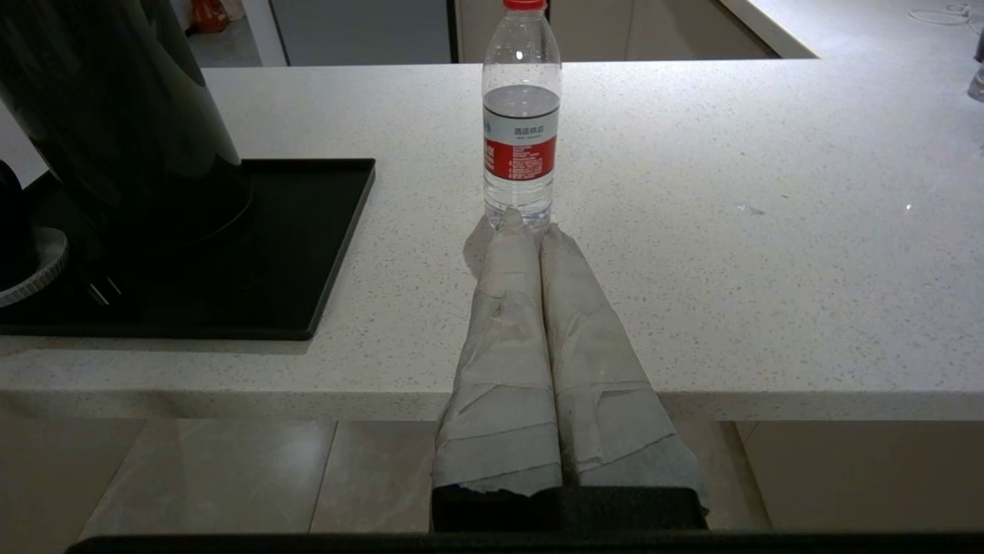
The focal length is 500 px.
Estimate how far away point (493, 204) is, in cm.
45.2
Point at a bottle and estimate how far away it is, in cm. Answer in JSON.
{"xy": [520, 70], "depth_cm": 37.1}
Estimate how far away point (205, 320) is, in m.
0.39
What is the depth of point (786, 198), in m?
0.50
